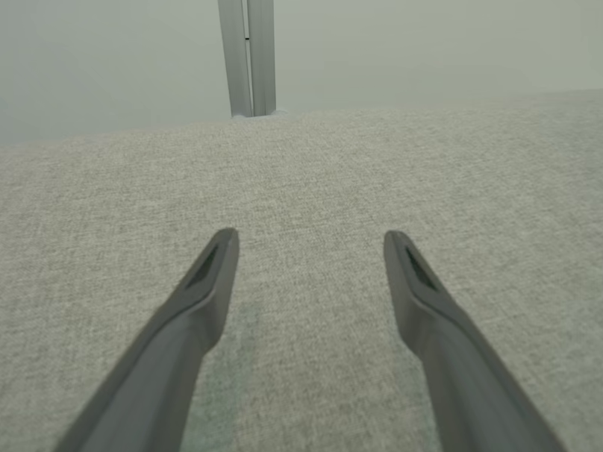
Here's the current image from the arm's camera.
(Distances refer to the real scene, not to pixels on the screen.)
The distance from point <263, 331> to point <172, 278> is 4.0 cm.
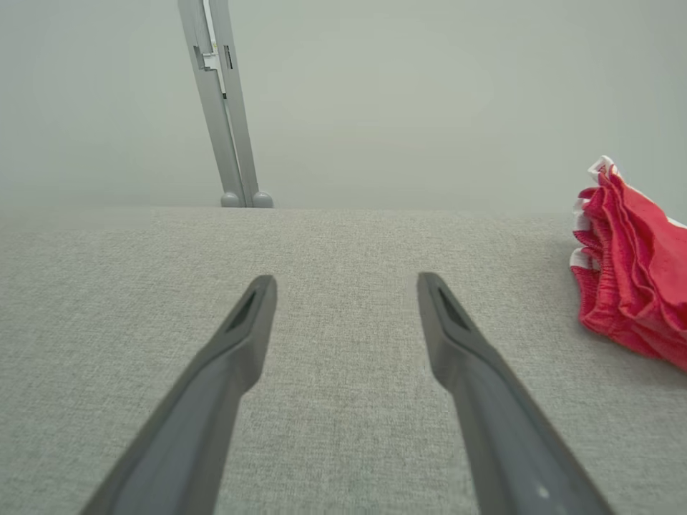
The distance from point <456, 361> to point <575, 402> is 15.3 cm.
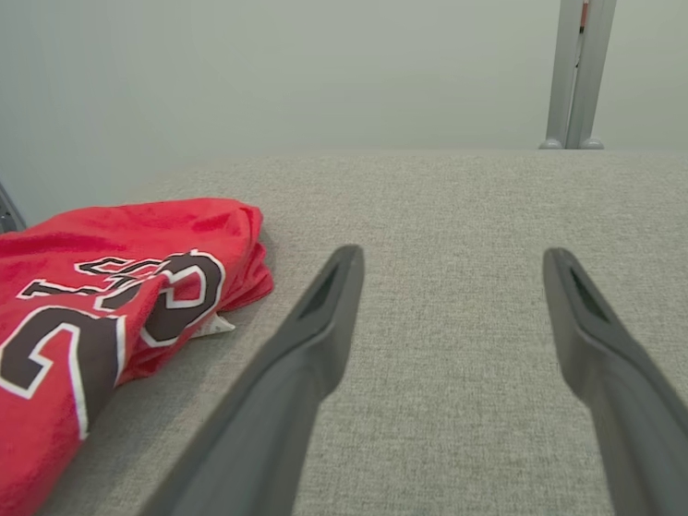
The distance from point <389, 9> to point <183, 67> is 33.2 cm.
